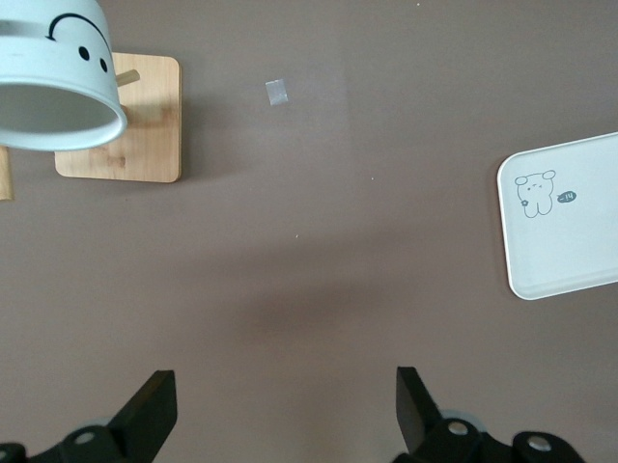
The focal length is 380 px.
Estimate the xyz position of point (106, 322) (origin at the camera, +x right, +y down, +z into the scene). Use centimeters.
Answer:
(-29.8, 12.6, 54.0)

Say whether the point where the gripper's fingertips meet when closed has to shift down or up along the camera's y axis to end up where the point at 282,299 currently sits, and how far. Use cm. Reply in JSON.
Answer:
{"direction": "down", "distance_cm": 3.1}

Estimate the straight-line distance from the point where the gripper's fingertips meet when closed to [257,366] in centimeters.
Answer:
42.6

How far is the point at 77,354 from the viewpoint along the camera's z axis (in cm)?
54.6

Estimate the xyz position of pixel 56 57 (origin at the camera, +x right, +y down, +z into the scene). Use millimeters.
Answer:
(-148, -104, 215)

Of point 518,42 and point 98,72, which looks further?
point 518,42

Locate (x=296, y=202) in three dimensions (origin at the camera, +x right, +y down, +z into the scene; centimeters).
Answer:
(-2.1, -4.7, 52.3)

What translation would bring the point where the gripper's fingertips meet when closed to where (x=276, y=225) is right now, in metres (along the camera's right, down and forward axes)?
(-0.039, -0.077, 0.363)

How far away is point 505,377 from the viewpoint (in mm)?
584

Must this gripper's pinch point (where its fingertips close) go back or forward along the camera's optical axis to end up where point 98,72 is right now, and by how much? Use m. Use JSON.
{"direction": "forward", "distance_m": 0.071}

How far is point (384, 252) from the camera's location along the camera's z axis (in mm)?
540

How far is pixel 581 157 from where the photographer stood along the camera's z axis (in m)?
0.528

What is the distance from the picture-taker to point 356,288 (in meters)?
0.548

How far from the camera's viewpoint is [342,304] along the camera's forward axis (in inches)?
21.69

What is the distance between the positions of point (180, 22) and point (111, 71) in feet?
0.917

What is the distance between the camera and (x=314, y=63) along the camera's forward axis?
492 millimetres

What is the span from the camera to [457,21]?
1.611 feet

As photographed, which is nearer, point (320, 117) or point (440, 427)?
point (440, 427)

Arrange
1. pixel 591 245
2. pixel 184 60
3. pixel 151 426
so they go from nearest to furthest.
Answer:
pixel 151 426, pixel 184 60, pixel 591 245

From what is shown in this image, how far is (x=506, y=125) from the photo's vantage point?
517mm

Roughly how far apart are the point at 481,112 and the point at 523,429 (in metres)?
0.506

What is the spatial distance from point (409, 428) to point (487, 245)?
0.473 metres

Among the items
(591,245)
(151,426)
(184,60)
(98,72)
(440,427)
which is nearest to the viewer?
(440,427)

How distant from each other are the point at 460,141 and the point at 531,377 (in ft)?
1.276

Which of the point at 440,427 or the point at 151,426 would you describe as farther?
the point at 151,426

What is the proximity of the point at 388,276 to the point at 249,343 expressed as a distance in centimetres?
22.8

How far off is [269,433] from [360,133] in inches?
18.67
